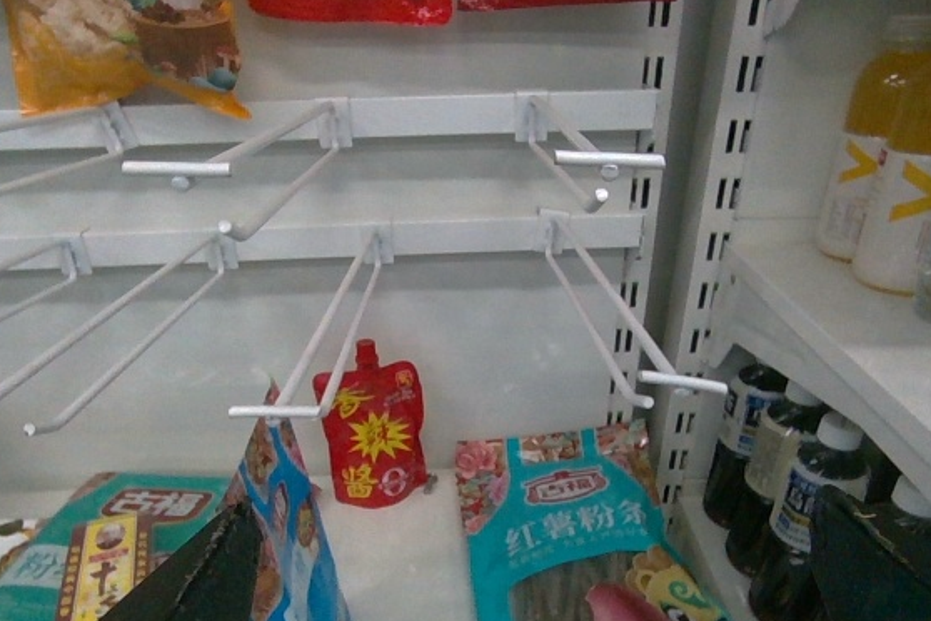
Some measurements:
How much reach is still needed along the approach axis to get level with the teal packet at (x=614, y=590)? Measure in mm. 281 millimeters
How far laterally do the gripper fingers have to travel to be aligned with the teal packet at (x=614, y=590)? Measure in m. 0.103 meters to the right
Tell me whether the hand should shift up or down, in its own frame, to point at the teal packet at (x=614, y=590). down
